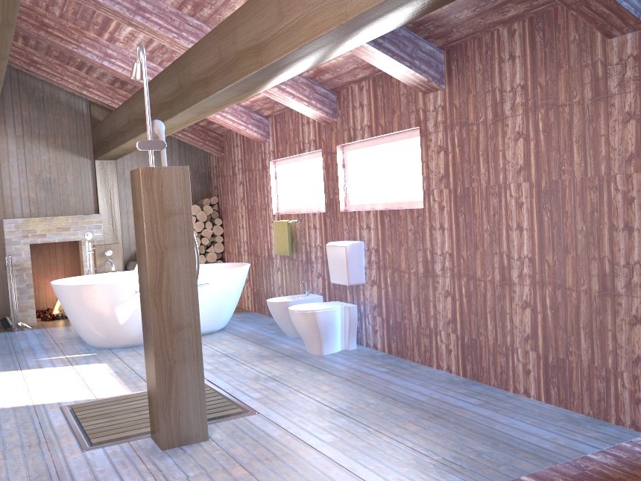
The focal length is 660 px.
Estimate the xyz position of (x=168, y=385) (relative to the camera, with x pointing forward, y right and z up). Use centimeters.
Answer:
(346, -80, -76)

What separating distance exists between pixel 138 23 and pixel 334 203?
2.20 metres

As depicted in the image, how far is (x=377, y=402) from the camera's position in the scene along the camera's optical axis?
4056 millimetres

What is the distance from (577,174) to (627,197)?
1.09ft

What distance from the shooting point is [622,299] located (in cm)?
331

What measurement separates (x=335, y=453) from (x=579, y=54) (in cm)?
239

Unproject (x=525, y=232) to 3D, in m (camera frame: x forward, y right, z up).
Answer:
(3.87, 1.21, 0.05)

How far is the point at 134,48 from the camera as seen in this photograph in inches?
251

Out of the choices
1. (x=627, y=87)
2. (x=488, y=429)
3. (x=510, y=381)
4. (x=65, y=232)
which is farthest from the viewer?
(x=65, y=232)

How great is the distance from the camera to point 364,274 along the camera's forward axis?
18.3 ft

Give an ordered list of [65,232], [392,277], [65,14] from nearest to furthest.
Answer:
[392,277] < [65,14] < [65,232]

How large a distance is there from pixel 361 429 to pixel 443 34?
248 cm

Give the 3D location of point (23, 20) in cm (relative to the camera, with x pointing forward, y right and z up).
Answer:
(606, -271, 200)

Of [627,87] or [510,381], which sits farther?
[510,381]

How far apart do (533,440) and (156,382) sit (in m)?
1.94

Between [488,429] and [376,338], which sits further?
[376,338]

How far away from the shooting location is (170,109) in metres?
5.19

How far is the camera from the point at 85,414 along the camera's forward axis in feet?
13.7

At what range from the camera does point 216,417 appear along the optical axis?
13.0 feet

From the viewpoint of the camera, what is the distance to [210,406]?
4.16m

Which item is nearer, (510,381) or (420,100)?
(510,381)

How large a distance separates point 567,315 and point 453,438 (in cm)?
95

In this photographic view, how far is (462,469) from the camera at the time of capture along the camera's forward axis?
9.75 ft
